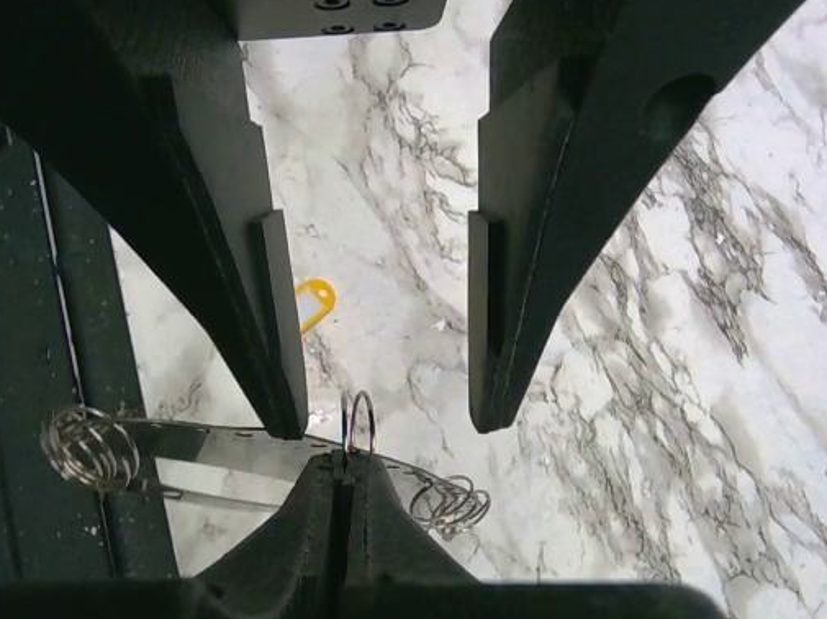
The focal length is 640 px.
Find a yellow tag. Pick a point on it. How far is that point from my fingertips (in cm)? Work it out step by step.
Where the fingertips would meet: at (353, 470), depth: about 14.9 cm
Yellow tag: at (316, 298), depth: about 37.4 cm
Ahead = object depth - fingertip depth = 37.4 - 14.9 = 22.5 cm
Right of the fingertips: about -3.0 cm
Down from the fingertips: about -7.0 cm
Total distance = sqrt(ahead^2 + right^2 + down^2) = sqrt(22.5^2 + (-3.0)^2 + (-7.0)^2) = 23.8 cm
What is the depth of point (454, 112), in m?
0.43
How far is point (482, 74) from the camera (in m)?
0.44
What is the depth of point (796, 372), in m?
0.43
